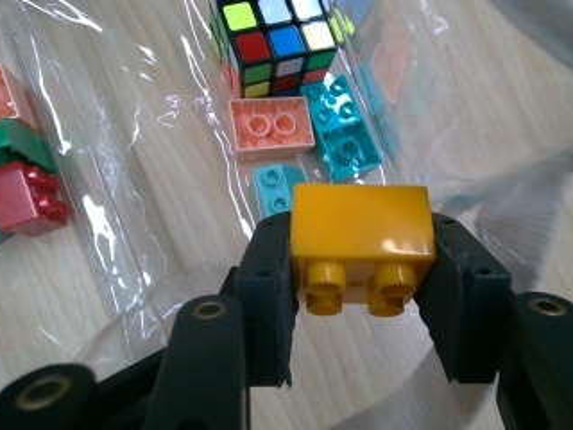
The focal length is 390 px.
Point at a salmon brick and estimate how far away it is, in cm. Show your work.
Location: (271, 128)
Edge pixels: (233, 131), (309, 124)
Size in pixels = sqrt((309 - 233)^2 + (131 - 124)^2) = 76 px
Physical size ≈ 4.6 cm
Depth = focal length * physical size / size in pixels = 390 * 4.6 / 76 = 23.6 cm
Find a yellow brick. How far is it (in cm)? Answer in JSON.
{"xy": [360, 235], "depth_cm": 8.3}
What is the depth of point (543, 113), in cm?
30.4
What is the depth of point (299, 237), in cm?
8.4
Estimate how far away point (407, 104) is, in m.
0.279
